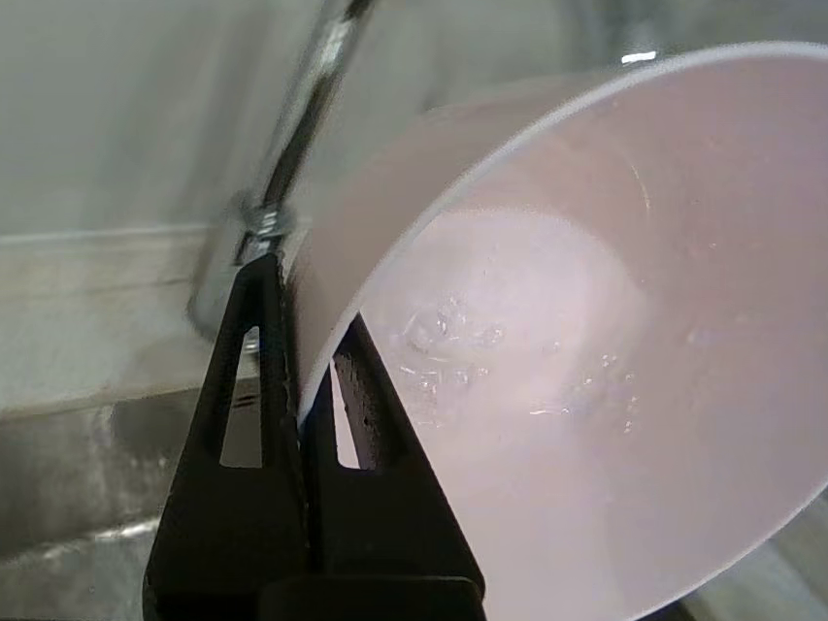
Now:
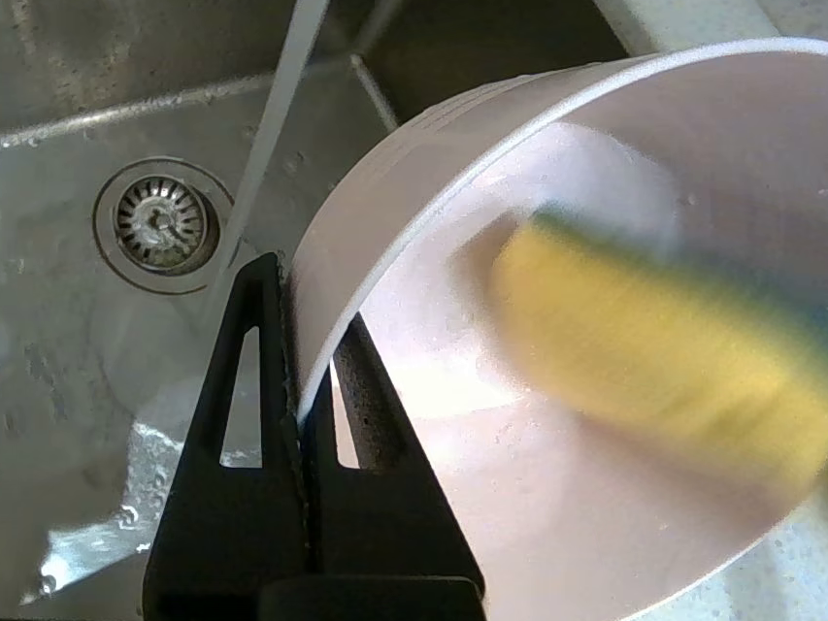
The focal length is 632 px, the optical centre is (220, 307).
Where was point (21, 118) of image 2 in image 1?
[130, 513]
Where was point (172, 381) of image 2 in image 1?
out of view
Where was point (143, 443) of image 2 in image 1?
out of view
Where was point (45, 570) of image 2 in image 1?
out of view
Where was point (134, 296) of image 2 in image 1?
out of view
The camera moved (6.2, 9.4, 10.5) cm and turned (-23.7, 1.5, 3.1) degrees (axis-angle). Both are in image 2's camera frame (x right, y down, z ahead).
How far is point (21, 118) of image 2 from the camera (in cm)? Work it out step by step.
Same point in image 1: (130, 513)
Lens distortion: small
Corrected for the turn = (130, 513) rotated by (23.7, -1.5, -3.1) degrees = (121, 250)
Disparity in y = 250 - 118 = 132 px
Pixels from centre = 250 - 307 = -57 px
Depth = (focal length * move down - pixels from centre * move ahead) / disparity = (632 * 9.4 - (-57) * 10.5) / 132 = (5940.8 - (-598.5)) / 132 = 6539.3 / 132 = 49.5 cm
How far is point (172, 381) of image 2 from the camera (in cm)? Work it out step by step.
Same point in image 1: out of view, so can't triangulate
Depth ≈ 47.2 cm
